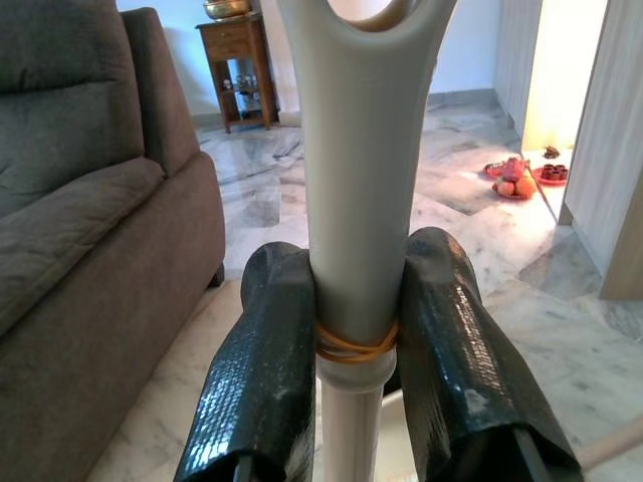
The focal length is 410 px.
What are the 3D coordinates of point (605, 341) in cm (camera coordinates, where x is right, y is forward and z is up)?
(68.2, 98.4, -25.5)

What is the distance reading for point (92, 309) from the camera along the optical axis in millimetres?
806

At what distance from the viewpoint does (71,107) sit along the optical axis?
2.866 ft

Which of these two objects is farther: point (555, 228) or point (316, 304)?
point (555, 228)

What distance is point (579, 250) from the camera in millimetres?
1276

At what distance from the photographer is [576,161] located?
128.9 cm

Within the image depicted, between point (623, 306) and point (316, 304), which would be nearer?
point (316, 304)

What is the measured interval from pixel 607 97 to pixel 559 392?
768 millimetres

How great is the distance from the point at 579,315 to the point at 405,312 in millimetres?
1190

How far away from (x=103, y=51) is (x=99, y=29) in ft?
0.144

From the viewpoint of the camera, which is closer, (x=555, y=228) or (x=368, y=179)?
(x=368, y=179)

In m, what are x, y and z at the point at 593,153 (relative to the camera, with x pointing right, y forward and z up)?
(0.767, 1.159, 0.240)

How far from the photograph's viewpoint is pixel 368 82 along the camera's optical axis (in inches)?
2.42

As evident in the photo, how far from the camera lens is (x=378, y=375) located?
0.317ft

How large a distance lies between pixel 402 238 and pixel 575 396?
40.07 inches

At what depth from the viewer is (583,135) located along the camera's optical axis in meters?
1.239

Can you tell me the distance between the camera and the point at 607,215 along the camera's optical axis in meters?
1.068

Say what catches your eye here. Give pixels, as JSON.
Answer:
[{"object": "rubber band", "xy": [351, 347]}, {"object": "small wooden side table", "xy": [237, 65]}]
